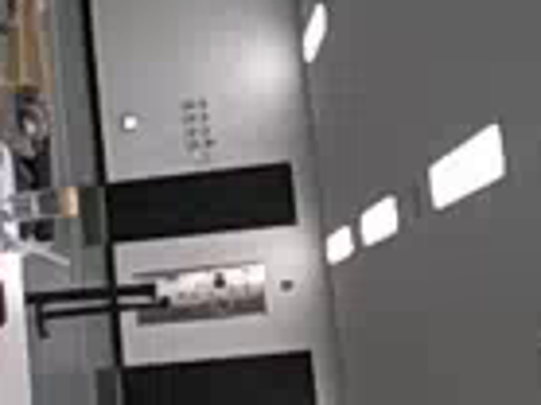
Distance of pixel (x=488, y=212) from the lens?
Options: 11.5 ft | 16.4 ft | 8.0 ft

16.4 ft

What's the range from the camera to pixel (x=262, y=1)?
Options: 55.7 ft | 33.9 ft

33.9 ft

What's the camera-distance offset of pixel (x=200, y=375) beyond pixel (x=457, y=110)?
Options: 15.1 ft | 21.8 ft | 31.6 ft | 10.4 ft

15.1 ft

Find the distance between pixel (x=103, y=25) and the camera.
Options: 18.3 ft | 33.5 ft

33.5 ft

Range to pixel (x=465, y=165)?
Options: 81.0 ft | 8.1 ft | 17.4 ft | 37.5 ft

17.4 ft

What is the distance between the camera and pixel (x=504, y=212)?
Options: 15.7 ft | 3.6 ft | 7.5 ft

15.7 ft

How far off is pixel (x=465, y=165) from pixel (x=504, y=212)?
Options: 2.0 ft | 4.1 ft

2.0 ft

